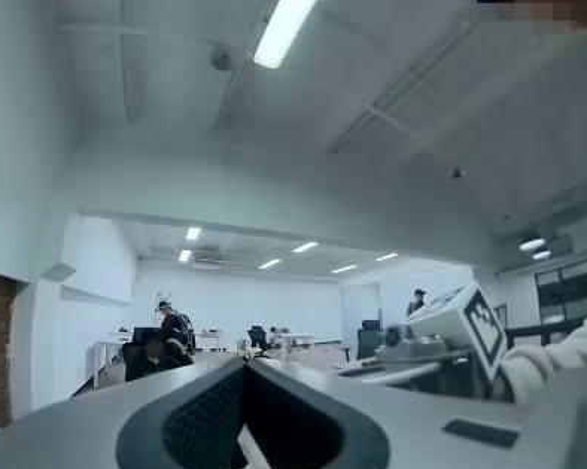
**Question:** Tell me how far into the scene the point at [313, 171] sits, measured from the camera.
Options: 3.02 m | 6.07 m
**Answer:** 3.02 m

**Question:** Estimate how far from the lens the point at [379, 170] is.
Options: 3.81 m | 0.84 m | 1.79 m
**Answer:** 3.81 m

**Question:** Estimate the distance between the camera and the point at [182, 182].
Options: 5.96 m | 2.05 m | 3.50 m
**Answer:** 2.05 m

**Question:** How much distance separates the camera from the point at [108, 238]?
Options: 2.95 m | 5.38 m
**Answer:** 2.95 m

